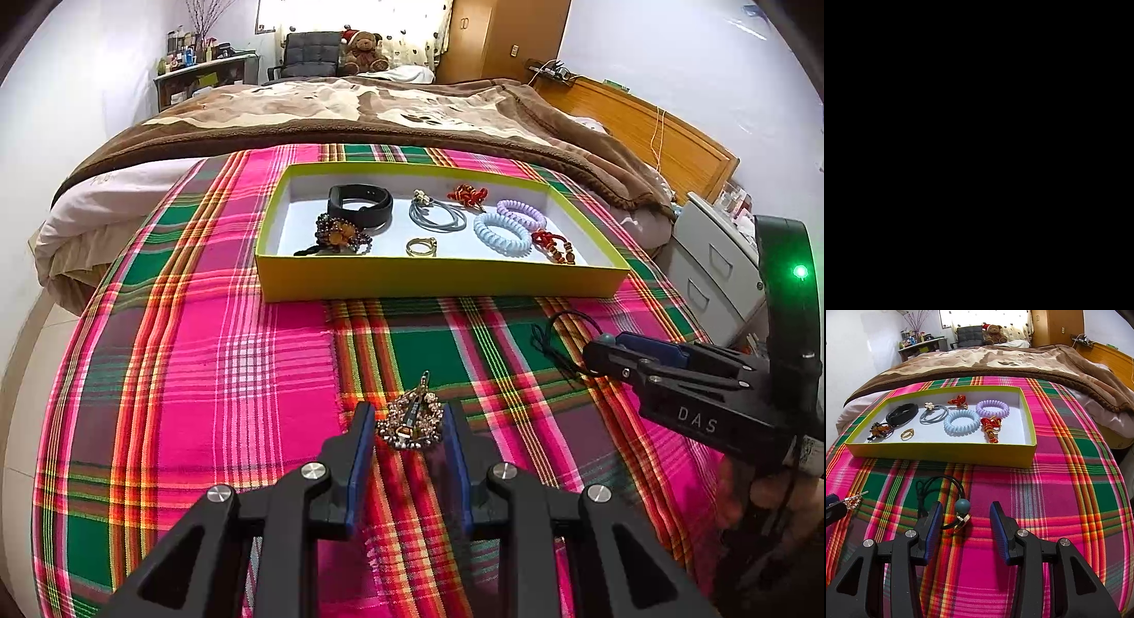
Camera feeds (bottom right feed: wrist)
Camera-to-tray seen at (943, 452) range? [m] Just the number. -> 0.148
Which of the two, pixel (897, 409) or pixel (900, 362), is further from the camera? -> pixel (900, 362)
Using depth, how far is the tray seen at (943, 452) from pixel (1025, 426)? [m] Just the number. -> 0.110
hey which is further back, pixel (983, 452) or pixel (1013, 543) -> pixel (983, 452)
Would pixel (1065, 543) be farther from the viewpoint than pixel (991, 508)? (Y/N) -> N
depth from camera for pixel (1025, 426)
[m] Just the number. -> 0.181
